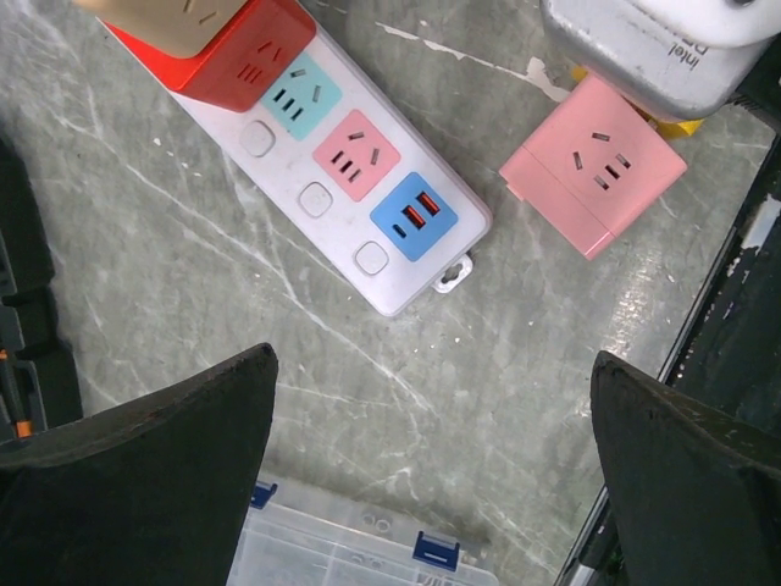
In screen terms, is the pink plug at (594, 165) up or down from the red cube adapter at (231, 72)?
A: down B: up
A
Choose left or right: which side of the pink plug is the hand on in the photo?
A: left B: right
A
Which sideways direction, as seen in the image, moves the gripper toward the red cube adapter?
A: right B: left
B
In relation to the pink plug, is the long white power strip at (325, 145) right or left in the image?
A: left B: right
A
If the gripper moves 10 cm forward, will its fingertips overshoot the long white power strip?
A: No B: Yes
A
